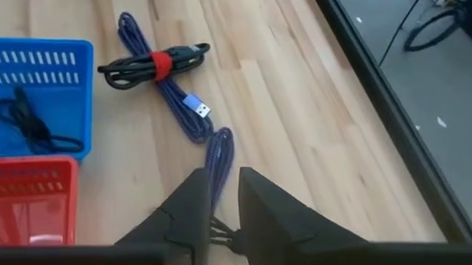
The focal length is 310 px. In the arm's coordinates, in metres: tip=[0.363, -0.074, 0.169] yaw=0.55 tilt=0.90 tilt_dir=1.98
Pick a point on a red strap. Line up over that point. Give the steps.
Red strap: at (162, 66)
Where the gripper would land: (172, 254)
Gap right in the picture ≈ -0.022 m
Gap up in the picture ≈ 0.168 m
Picture right, in the arm's axes = (cos(yaw), sin(yaw)) = (cos(0.55), sin(0.55)) = (0.853, 0.523)
Picture up, in the arm's axes = (-sin(yaw), cos(yaw)) = (-0.523, 0.853)
Move = gap right × picture right + gap up × picture up = -0.022 × (0.853, 0.523) + 0.168 × (-0.523, 0.853) = (-0.107, 0.132) m
Goal = tip + move = (0.363, -0.074) + (-0.107, 0.132) = (0.256, 0.058) m
Length of the move = √((-0.107)² + 0.132²) = 0.170 m
Lined up to begin with (within 0.02 m)? 0.170 ≥ 0.02, so no
